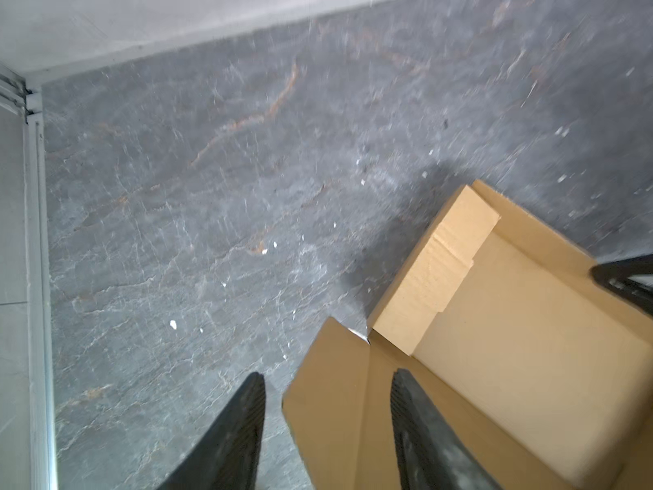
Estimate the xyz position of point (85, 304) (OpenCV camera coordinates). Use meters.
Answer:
(-0.287, 0.065, 0.333)

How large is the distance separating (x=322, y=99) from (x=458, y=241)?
224 mm

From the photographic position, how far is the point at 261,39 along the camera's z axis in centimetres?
34.6

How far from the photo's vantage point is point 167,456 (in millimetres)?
310

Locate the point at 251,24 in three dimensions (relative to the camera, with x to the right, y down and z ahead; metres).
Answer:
(-0.099, -0.271, 0.350)

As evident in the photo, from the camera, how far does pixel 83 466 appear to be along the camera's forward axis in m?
0.32

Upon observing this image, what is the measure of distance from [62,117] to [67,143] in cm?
3.7

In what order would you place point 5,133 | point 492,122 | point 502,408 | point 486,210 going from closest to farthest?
point 486,210
point 502,408
point 492,122
point 5,133

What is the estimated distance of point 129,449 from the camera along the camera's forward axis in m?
0.31

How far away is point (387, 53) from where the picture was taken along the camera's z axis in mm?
334

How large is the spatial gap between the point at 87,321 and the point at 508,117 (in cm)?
54.6

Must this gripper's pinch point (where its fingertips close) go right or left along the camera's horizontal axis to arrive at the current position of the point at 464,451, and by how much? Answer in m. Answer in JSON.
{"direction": "right", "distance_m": 0.029}

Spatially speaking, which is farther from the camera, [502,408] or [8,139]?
[8,139]

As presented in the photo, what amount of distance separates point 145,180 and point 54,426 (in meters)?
0.28

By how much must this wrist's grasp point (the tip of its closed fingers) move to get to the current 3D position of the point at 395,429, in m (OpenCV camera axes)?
(0.020, 0.004, -0.013)

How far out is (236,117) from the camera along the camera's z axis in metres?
0.34

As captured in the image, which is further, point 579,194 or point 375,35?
point 375,35

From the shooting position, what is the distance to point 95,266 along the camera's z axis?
33.6 centimetres

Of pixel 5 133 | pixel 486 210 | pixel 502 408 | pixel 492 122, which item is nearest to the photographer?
pixel 486 210

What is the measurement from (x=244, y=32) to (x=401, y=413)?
427 millimetres

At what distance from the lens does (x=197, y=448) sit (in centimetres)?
6.9

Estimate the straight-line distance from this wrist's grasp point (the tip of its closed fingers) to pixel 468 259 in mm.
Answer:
206

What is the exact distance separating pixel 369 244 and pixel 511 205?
0.14 metres

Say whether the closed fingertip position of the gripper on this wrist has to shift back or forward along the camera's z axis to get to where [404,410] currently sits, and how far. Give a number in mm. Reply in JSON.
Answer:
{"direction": "back", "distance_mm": 21}

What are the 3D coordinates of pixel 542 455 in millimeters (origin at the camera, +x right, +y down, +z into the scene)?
(217, 197, 282)

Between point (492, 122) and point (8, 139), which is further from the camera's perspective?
point (8, 139)

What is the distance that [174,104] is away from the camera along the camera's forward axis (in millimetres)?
348
